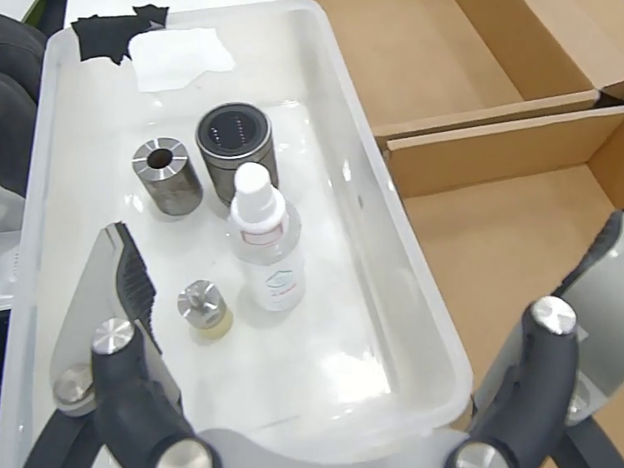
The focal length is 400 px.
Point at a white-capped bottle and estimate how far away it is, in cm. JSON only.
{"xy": [266, 227], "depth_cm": 19.0}
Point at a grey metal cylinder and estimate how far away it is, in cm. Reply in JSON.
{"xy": [162, 166], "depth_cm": 29.7}
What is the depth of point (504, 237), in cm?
32.3
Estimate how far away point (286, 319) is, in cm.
28.1
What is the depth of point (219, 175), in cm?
28.1
